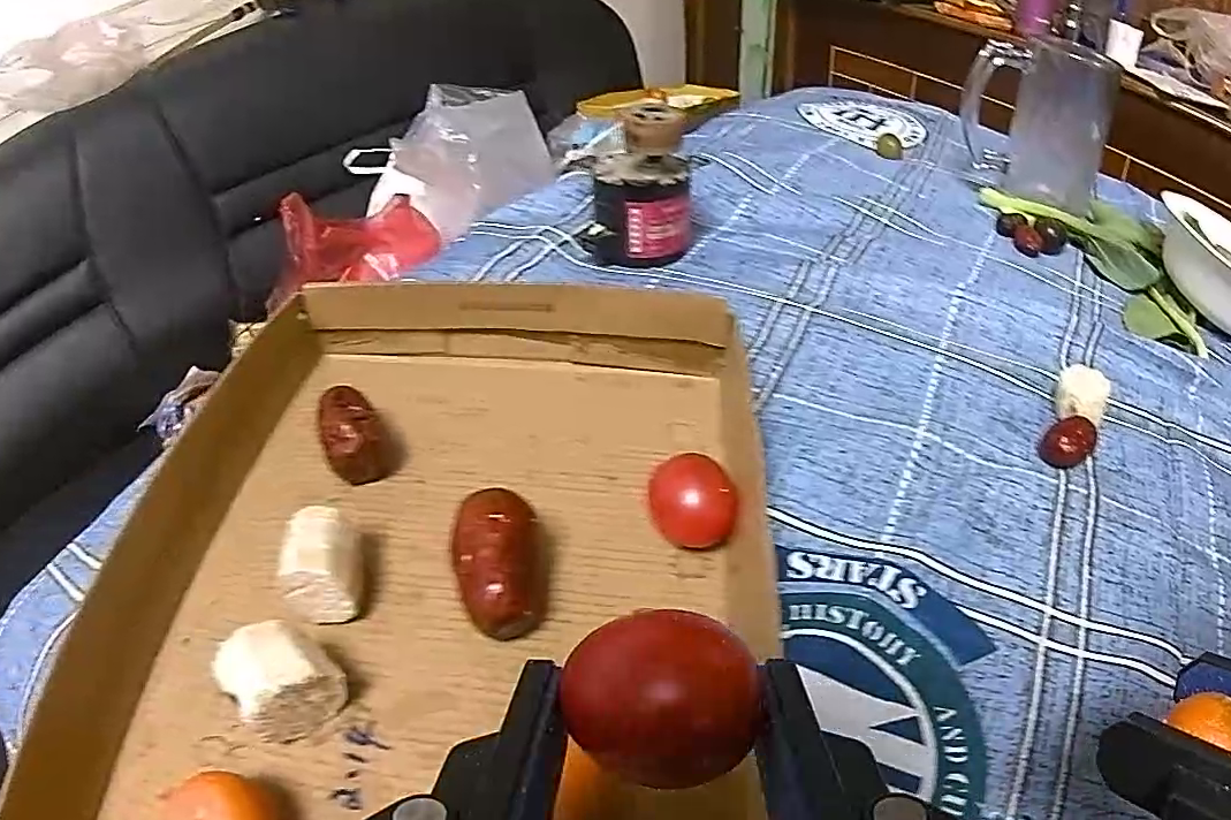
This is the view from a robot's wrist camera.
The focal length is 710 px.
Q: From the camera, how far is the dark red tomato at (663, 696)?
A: approx. 102 millimeters
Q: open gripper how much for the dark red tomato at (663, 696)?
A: approx. 32 millimeters
